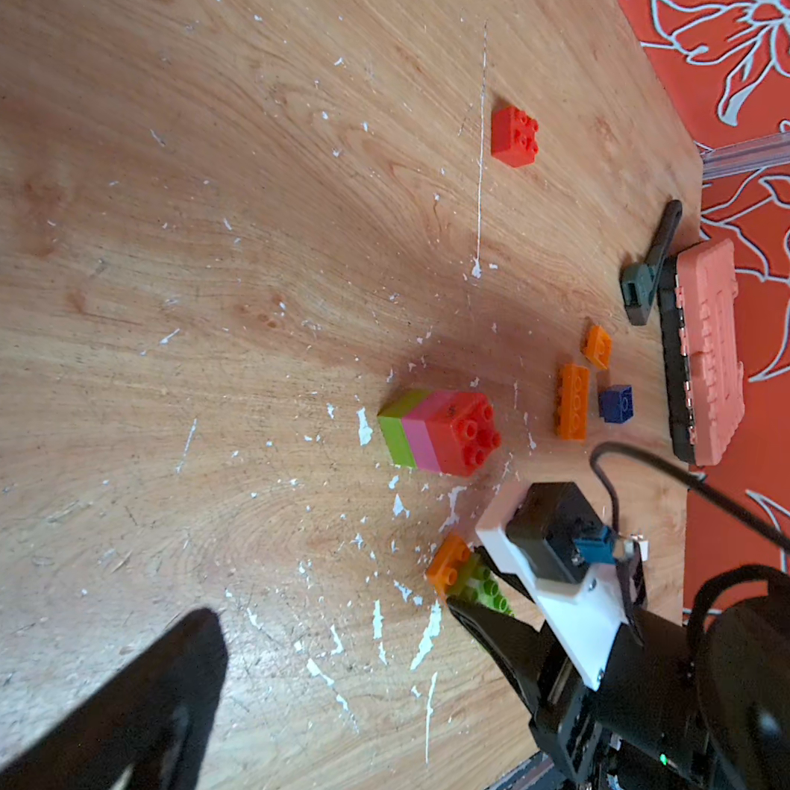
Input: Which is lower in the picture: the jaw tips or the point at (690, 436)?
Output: The jaw tips are lower in the picture.
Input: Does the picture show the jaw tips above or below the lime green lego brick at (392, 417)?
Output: The jaw tips appear below the lime green lego brick at (392, 417) in the picture.
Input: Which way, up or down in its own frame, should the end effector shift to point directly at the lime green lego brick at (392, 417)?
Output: Move the gripper down.
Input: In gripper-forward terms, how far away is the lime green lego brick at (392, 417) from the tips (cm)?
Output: The lime green lego brick at (392, 417): 17.5 centimetres.
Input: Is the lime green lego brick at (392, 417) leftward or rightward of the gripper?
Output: Left, that's it.
